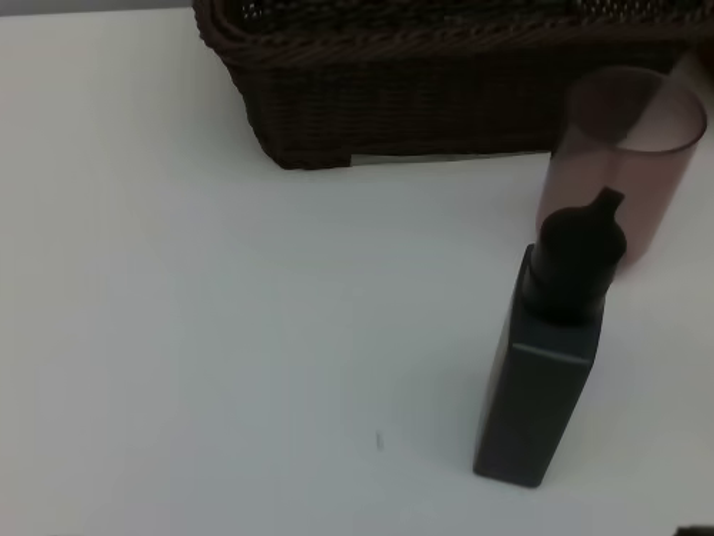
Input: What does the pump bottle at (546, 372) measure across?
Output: 0.035 m.
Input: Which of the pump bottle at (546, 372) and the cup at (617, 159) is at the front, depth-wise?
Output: The pump bottle.
